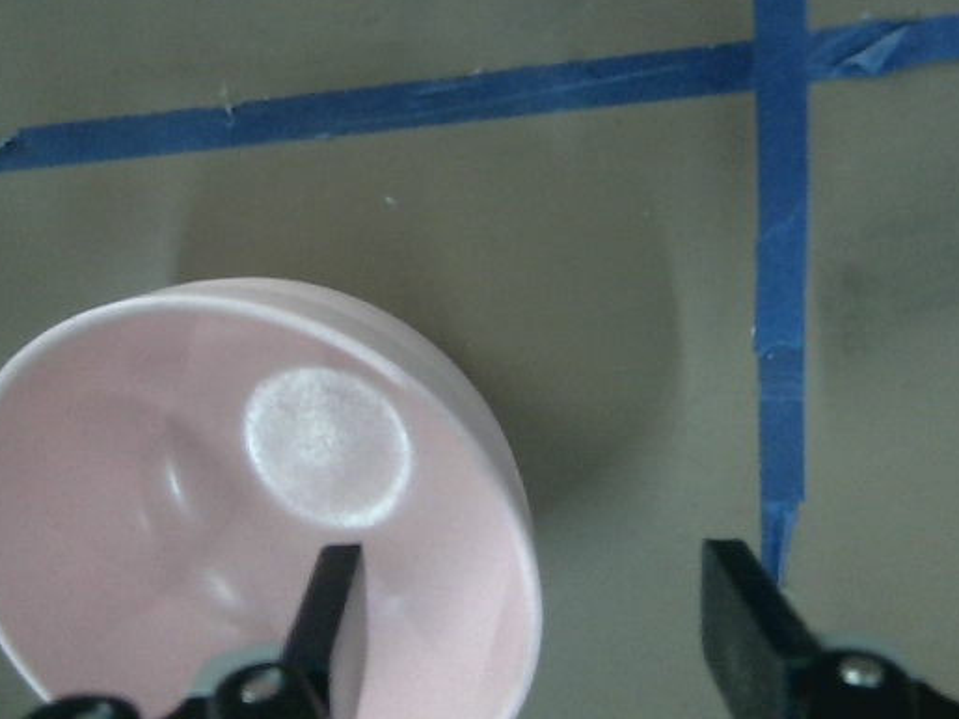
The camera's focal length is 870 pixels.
Operator: Should you shift left or right to be lined up with the bowl at column 162, row 459?
Robot: Left
Operator: By how much should the gripper move forward to bring its tips level with the bowl at column 162, row 459 in cm?
Robot: 5.4 cm
Operator: Vertical misalignment, gripper frame, to the bowl at column 162, row 459: how much and which way in cm?
Robot: 0.7 cm up
